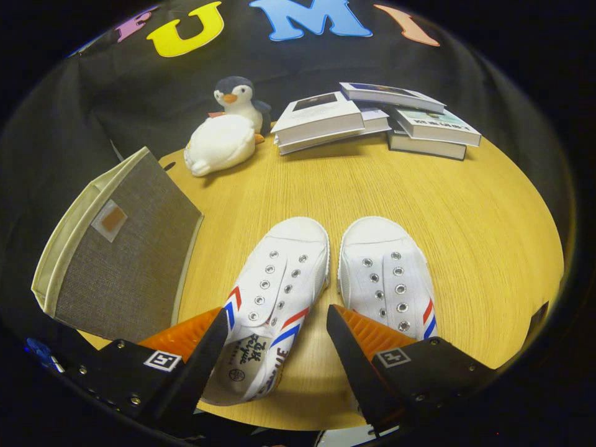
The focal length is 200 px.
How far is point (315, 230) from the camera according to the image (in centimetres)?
20.5

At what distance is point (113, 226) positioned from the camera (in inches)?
5.88

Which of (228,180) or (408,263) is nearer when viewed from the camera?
(408,263)

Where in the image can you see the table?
(463,205)

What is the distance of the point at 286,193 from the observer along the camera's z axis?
1.080 feet

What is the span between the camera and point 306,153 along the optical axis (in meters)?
0.393

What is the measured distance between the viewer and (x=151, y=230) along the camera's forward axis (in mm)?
209

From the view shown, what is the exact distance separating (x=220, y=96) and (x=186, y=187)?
28.6 centimetres

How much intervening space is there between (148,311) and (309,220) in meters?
0.226

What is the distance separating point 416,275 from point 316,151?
1.075ft

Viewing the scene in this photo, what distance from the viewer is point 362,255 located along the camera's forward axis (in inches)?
6.81

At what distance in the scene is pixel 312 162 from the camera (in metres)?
0.367

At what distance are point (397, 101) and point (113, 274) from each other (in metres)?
0.577

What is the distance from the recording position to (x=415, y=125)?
0.281 meters

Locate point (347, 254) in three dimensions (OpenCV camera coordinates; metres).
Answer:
(0.045, 0.031, 0.178)

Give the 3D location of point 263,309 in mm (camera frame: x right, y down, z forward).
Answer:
(-27, 83, 155)

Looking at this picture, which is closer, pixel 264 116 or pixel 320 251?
pixel 320 251

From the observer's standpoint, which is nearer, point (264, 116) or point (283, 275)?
point (283, 275)
